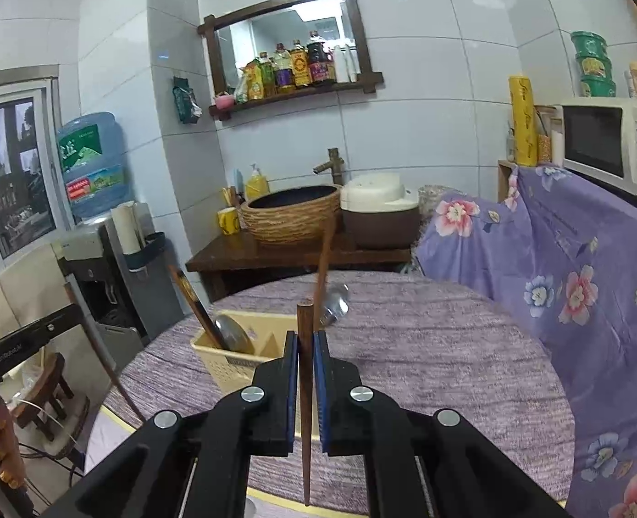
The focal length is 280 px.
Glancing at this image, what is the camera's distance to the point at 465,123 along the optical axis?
985mm

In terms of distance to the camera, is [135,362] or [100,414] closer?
[100,414]

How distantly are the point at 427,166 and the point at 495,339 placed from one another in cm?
90.1

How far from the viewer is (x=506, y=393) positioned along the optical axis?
0.963 feet

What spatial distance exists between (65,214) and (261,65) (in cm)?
104.8

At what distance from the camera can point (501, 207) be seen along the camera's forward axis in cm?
75.5

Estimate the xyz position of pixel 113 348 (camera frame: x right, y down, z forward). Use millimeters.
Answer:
(-906, 392, 960)

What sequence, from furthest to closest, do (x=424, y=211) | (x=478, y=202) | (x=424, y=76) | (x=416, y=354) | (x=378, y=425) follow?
(x=424, y=76), (x=424, y=211), (x=478, y=202), (x=416, y=354), (x=378, y=425)

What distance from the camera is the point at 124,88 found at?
0.75 meters

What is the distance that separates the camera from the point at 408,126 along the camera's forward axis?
1.04m

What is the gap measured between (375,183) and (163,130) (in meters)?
0.76

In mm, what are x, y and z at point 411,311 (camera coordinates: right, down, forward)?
(178, 99, 515)

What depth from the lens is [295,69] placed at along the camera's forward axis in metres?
0.94

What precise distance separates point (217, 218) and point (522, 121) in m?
1.33

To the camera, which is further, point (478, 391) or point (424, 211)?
point (424, 211)

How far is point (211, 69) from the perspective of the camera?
3.370ft

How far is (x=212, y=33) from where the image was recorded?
938mm

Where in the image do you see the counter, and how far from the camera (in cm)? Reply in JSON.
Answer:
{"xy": [441, 338], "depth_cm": 43.0}
